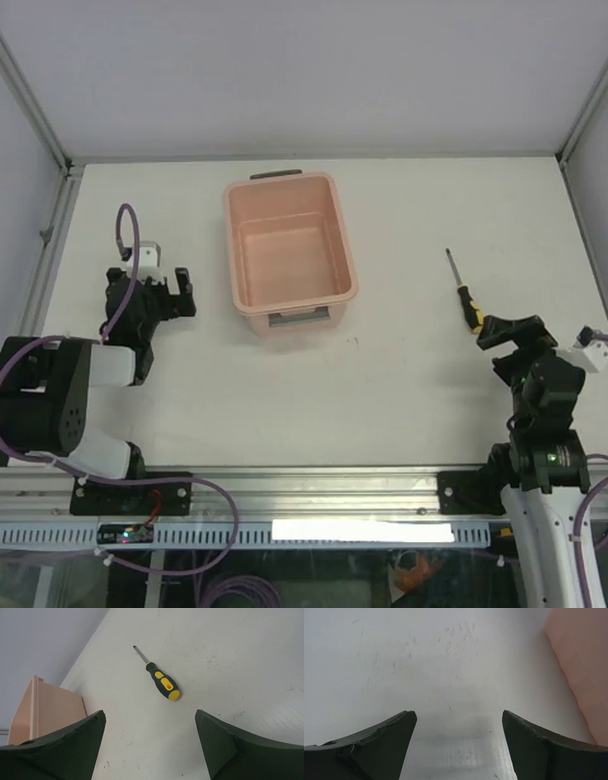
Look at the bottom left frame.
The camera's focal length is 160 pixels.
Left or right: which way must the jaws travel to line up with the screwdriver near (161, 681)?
right
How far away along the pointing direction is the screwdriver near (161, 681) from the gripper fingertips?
10.2 cm
